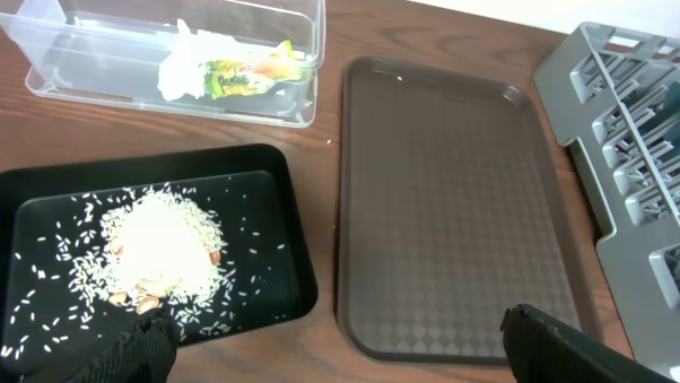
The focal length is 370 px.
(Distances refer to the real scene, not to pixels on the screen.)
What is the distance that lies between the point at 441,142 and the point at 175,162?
33.4 cm

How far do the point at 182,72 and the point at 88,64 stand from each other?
0.093 metres

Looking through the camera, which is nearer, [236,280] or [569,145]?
[236,280]

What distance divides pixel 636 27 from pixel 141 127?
0.871 m

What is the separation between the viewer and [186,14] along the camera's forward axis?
0.458m

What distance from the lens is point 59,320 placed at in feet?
1.020

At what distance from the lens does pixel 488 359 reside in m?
0.375

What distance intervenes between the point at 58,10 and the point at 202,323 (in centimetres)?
40.6

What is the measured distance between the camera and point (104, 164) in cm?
34.6

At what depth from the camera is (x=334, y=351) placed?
35.1 centimetres

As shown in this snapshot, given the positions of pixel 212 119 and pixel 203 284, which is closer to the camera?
pixel 203 284

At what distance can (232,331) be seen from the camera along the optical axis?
1.104 ft

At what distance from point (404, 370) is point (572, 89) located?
1.521 ft

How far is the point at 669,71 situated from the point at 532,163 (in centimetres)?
27.4

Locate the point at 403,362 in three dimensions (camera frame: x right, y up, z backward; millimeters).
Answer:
(60, -160, -340)

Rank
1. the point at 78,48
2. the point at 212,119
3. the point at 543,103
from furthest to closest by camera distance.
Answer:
the point at 543,103 > the point at 212,119 > the point at 78,48

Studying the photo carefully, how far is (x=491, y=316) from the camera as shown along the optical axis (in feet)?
1.308

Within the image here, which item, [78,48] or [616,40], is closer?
[78,48]

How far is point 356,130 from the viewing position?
1.579 feet

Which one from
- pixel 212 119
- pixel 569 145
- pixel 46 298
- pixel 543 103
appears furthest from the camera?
pixel 543 103

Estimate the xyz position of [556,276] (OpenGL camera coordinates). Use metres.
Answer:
(0.261, -0.102, -0.441)

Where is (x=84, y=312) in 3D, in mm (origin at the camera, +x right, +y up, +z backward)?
(-226, -107, -317)

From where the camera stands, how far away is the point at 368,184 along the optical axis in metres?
0.445
